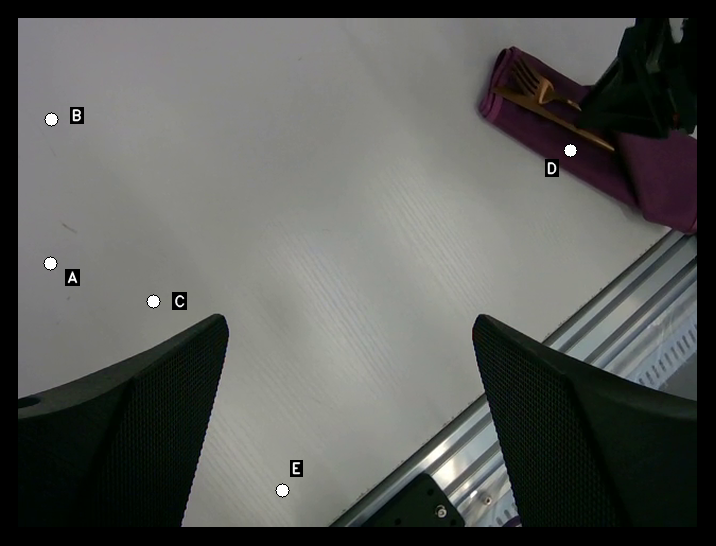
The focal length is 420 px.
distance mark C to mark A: 8.0 centimeters
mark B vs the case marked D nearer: Mark B
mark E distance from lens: 36.3 centimeters
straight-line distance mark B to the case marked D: 46.5 centimeters
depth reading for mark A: 31.9 centimeters
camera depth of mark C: 33.7 centimeters
